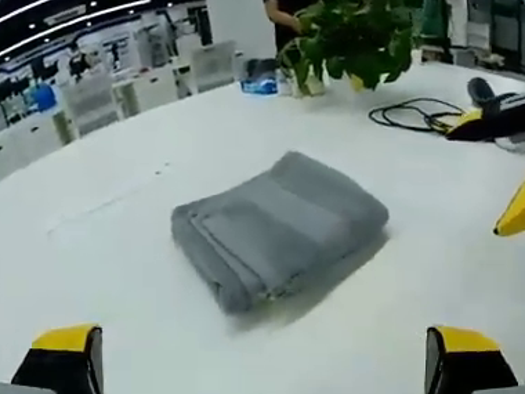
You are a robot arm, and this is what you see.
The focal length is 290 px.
the folded towel at column 277, row 226 measured width: 20 cm
distance camera to the plant at column 352, row 35: 60 cm
the plant at column 352, row 35 distance from the white table at column 122, row 387: 76 cm
the folded towel at column 277, row 226 distance from lens: 30 cm
